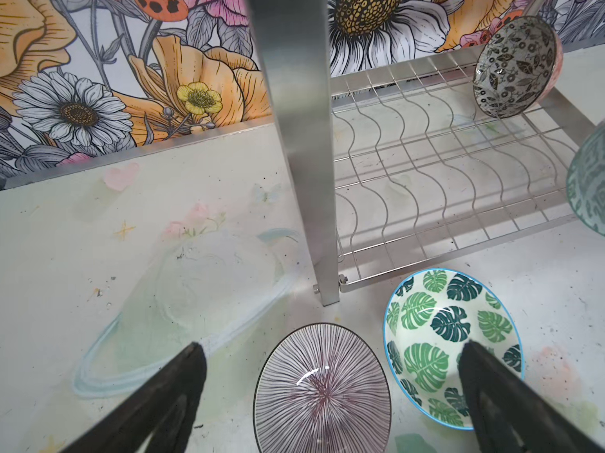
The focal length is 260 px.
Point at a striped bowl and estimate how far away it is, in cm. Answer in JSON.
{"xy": [321, 389], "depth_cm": 25.9}
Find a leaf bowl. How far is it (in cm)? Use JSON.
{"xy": [452, 349], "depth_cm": 27.4}
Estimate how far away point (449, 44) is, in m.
0.472
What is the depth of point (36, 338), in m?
0.300
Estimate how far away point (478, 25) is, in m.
0.460
